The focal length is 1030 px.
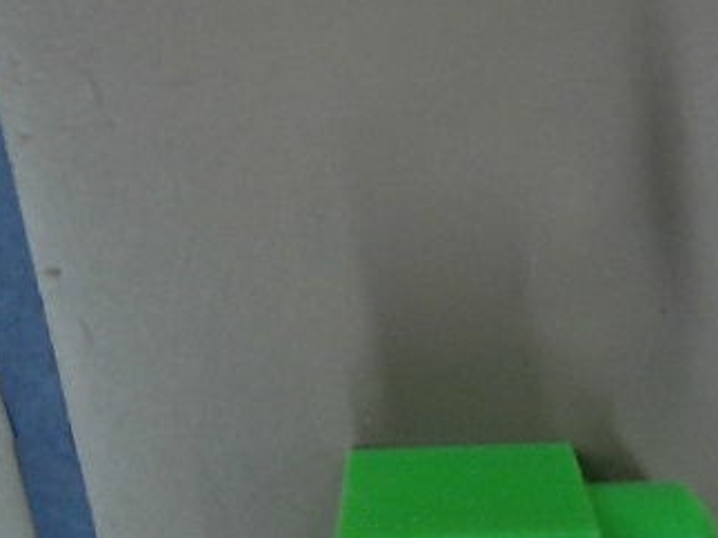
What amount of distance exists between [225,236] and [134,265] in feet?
0.050

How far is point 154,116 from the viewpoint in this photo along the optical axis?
0.529ft

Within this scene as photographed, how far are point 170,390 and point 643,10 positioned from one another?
0.097 meters

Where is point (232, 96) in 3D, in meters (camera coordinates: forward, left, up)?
(0.159, 0.019, 0.026)

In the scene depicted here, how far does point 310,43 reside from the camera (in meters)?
0.156

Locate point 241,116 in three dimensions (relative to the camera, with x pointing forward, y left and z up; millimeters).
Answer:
(160, 18, 23)

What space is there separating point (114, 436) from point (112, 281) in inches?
1.06

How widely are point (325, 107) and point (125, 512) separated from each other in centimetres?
7.7

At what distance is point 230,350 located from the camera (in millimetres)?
170

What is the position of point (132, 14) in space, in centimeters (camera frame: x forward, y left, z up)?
(15.7, 3.4, 3.8)

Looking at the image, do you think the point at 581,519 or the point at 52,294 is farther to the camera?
the point at 52,294

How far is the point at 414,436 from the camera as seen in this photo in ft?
0.565

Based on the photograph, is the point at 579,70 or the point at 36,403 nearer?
the point at 579,70

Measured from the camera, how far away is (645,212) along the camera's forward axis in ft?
0.523

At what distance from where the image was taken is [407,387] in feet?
0.558

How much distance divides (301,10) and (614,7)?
4.7 cm

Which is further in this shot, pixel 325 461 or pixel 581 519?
pixel 325 461

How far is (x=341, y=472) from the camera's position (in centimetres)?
17.5

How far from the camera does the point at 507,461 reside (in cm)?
16.4

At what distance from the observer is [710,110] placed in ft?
0.507

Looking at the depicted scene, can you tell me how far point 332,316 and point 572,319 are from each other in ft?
0.128
